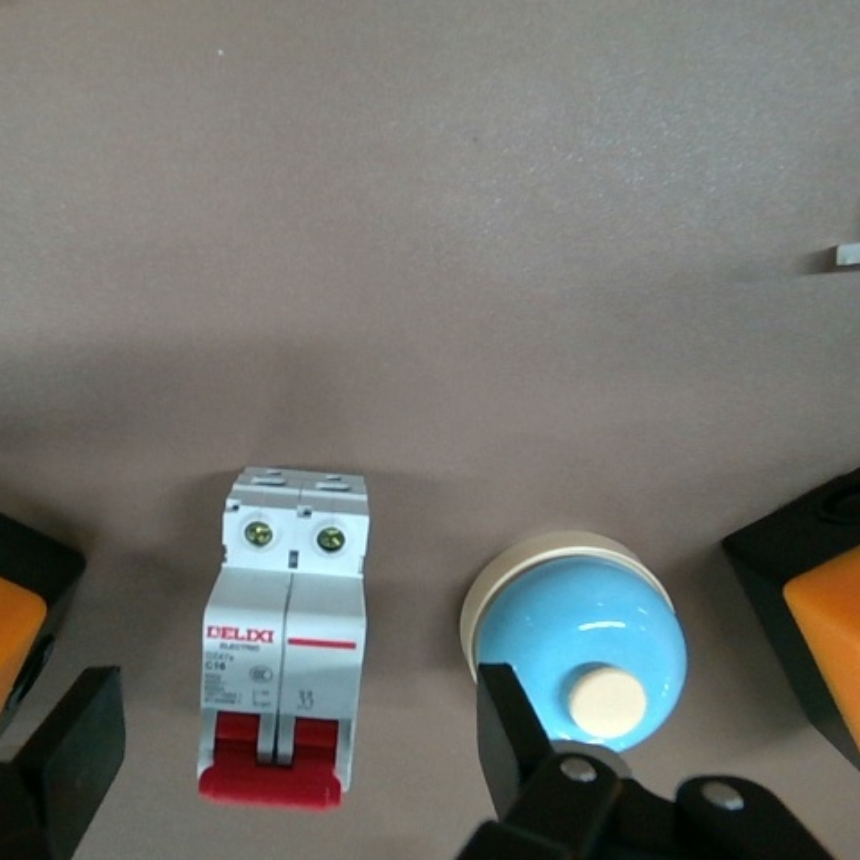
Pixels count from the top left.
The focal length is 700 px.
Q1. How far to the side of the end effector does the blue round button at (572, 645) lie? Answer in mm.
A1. 71 mm to the right

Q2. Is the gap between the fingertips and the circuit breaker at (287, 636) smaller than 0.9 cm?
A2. no

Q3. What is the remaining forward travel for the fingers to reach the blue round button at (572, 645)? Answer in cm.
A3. 1.7 cm

